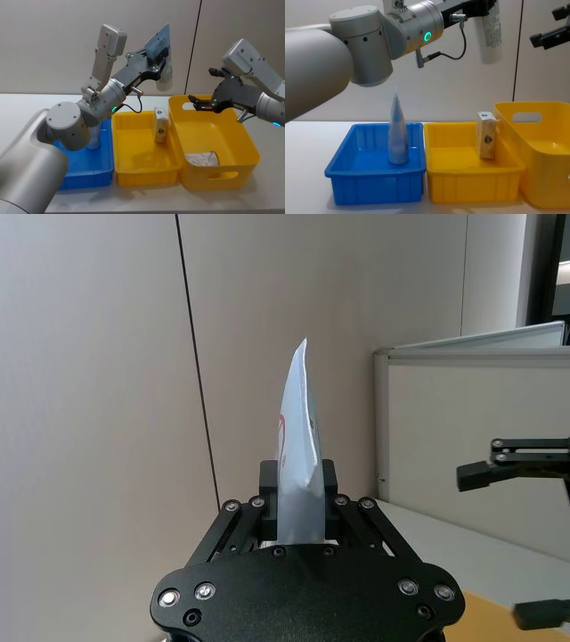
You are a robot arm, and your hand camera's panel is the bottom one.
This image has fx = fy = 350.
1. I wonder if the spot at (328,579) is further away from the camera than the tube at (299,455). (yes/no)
no
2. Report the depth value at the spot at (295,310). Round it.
The spot at (295,310) lies at roughly 60 cm from the camera.
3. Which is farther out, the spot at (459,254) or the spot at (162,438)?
Given the spot at (459,254) and the spot at (162,438), the farther one from the lens is the spot at (459,254).
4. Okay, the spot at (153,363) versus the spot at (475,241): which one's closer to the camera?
Depth-wise, of the spot at (153,363) and the spot at (475,241), the nearer is the spot at (153,363).
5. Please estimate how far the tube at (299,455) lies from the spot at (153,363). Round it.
The tube at (299,455) and the spot at (153,363) are 35 cm apart.
